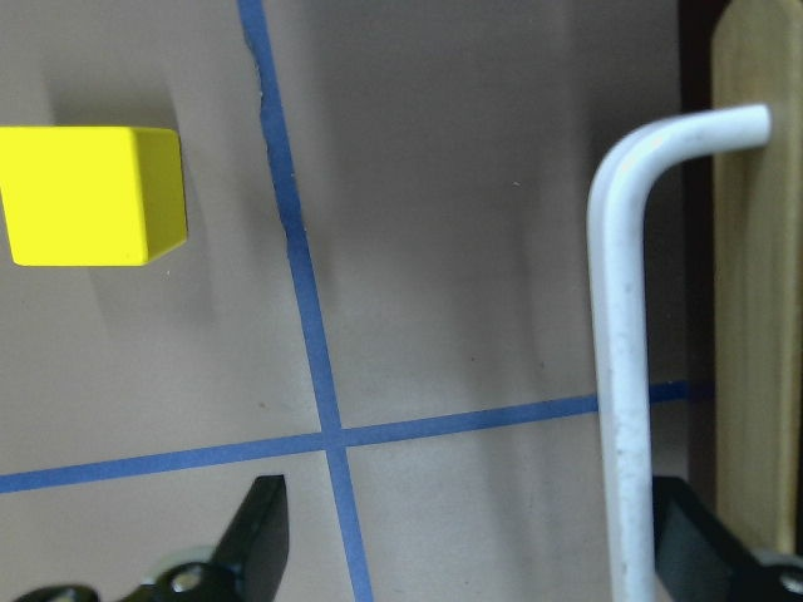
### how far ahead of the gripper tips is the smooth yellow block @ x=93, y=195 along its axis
58 mm

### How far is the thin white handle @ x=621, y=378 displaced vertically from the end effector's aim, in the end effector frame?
up by 25 mm

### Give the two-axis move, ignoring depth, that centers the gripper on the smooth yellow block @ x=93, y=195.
left by 125 mm, up by 64 mm

